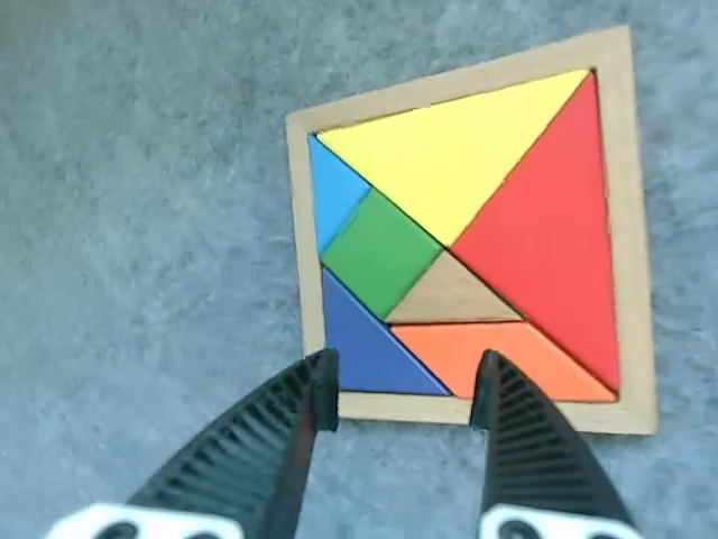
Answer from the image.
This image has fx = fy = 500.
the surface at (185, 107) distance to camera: 23 cm
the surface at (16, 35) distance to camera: 29 cm
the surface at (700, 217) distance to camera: 15 cm
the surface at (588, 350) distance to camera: 15 cm
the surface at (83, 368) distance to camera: 27 cm
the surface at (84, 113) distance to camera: 27 cm
